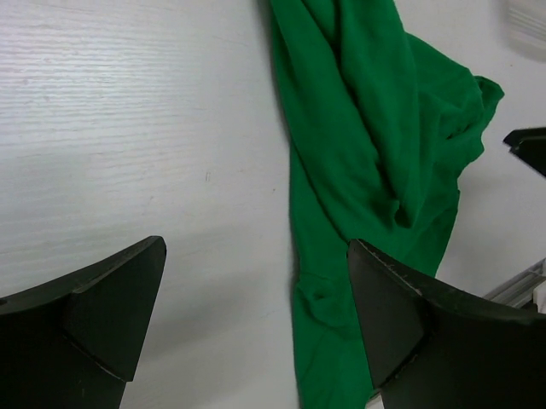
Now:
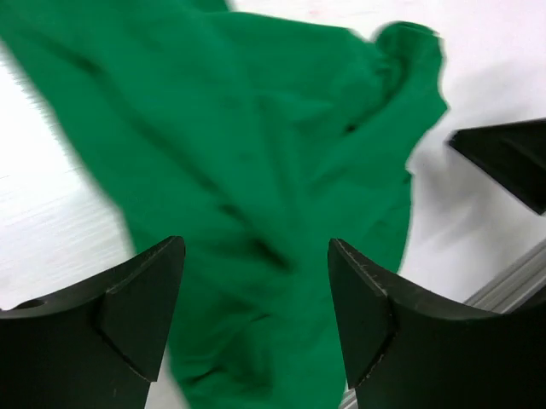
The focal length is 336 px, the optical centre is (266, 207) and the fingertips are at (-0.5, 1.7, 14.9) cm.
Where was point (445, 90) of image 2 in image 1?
[484, 138]
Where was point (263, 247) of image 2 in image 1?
[381, 207]
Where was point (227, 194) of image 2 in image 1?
[385, 153]
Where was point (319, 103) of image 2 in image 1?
[454, 107]
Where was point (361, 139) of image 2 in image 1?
[450, 147]
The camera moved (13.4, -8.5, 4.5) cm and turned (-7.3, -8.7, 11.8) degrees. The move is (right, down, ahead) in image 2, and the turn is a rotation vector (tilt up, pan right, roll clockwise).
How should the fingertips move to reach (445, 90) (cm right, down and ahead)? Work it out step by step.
Same point in image 1: (484, 138)
Lens distortion: small
Without the rotation = (484, 138) rotated by (7.3, 8.7, -11.8) degrees = (550, 23)
Parallax in x = 550 - 445 = 105 px
Pixels from centre = 550 - 266 = 284 px
Depth = (focal length * move right - pixels from centre * move ahead) / parallax = (336 * 13.4 - 284 * 4.5) / 105 = (4502.4 - 1278) / 105 = 3224.4 / 105 = 30.7 cm
Right of the camera ≈ 16.6 cm
Down from the camera ≈ -10.8 cm
From the fingertips = (right, down, depth) - fingertips = (16.6, -10.8, 30.7) - (-0.5, 1.7, 14.9) = (17.1, -12.5, 15.8) cm
Would the fingertips close on that exact spot? no
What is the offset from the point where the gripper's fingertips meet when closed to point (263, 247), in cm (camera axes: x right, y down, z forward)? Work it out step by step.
Same point in image 1: (381, 207)
Lens distortion: small
Without the rotation = (381, 207) rotated by (7.3, 8.7, -11.8) degrees = (436, 132)
Parallax in x = 436 - 263 = 173 px
Pixels from centre = 436 - 266 = 170 px
Depth = (focal length * move right - pixels from centre * move ahead) / parallax = (336 * 13.4 - 170 * 4.5) / 173 = (4502.4 - 765) / 173 = 3737.4 / 173 = 21.6 cm
Right of the camera = (x - centre x) * depth / focal length = (263 - 266) * 21.6 / 336 = -0.2 cm
Down from the camera = (y - centre y) * depth / focal length = (247 - 207) * 21.6 / 336 = 2.6 cm
From the fingertips = (right, down, depth) - fingertips = (-0.2, 2.6, 21.6) - (-0.5, 1.7, 14.9) = (0.3, 0.9, 6.7) cm
Would the fingertips close on that exact spot? no
